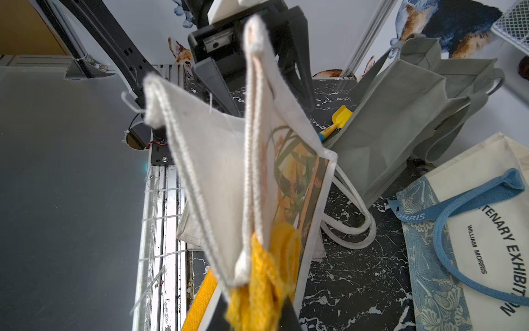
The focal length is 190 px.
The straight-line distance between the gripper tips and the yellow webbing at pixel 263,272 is 3.6 cm.
